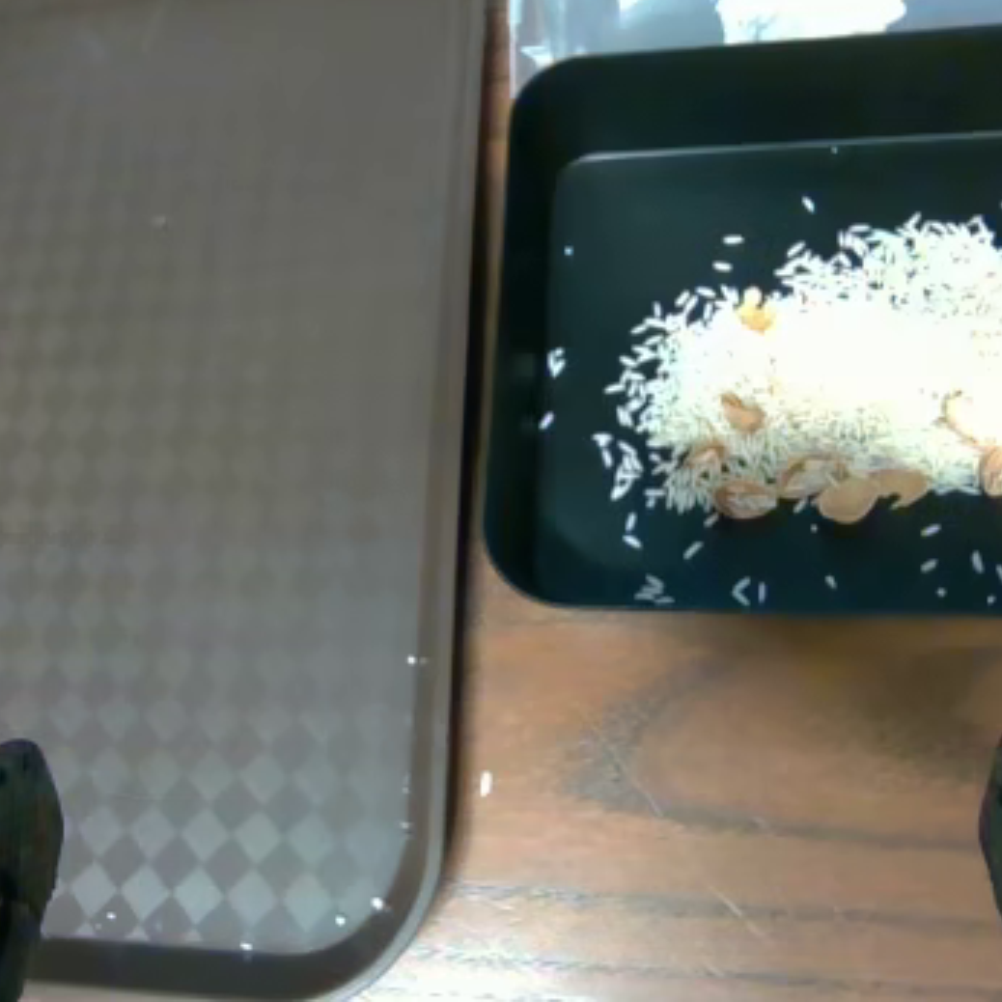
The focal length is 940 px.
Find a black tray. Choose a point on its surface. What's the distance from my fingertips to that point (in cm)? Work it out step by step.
Where the fingertips would meet: at (498, 821), depth ≈ 9.5 cm
Black tray: at (988, 123), depth ≈ 32.1 cm
Forward = object depth − fingertip depth = 32.1 − 9.5 = 22.6 cm
Right of the fingertips ≈ 16.8 cm
Down from the fingertips ≈ -15.6 cm
Straight-line distance = √(forward² + right² + down²) = √(22.6² + 16.8² + (-15.6)²) = 32.2 cm
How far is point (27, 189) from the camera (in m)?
0.39
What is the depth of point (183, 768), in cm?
30.0
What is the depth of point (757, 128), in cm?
33.1
